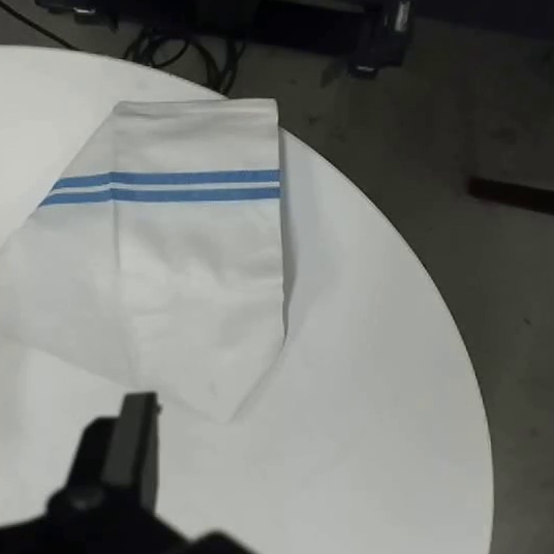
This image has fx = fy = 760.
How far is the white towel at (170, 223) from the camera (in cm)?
65.0
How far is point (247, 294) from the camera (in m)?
0.611
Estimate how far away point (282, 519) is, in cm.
72.4
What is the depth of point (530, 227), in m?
1.366
